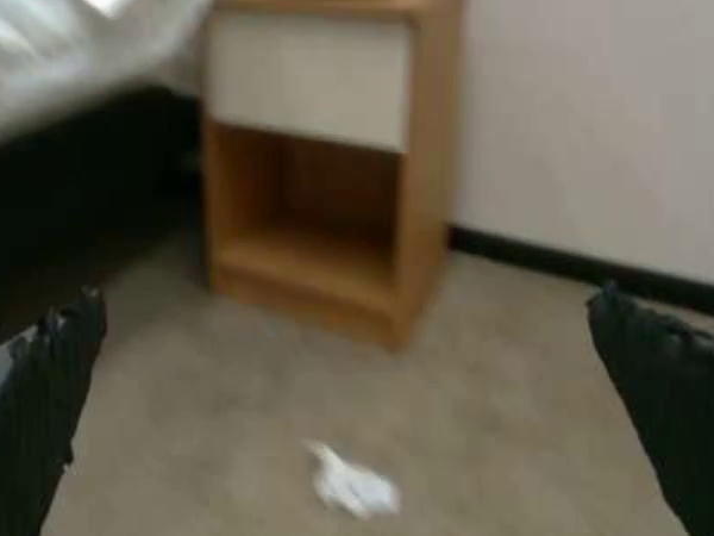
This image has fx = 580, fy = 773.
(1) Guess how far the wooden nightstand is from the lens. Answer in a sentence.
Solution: Looking through the camera, the wooden nightstand is about 129.5 centimeters away.
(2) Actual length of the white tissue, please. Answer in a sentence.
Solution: The overall length of the white tissue works out to 11.8 centimeters.
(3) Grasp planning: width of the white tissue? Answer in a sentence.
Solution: Edge to edge, the white tissue spans 6.0 centimeters.
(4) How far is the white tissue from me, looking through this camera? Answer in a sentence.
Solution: The white tissue is at a depth of 77.0 centimeters.
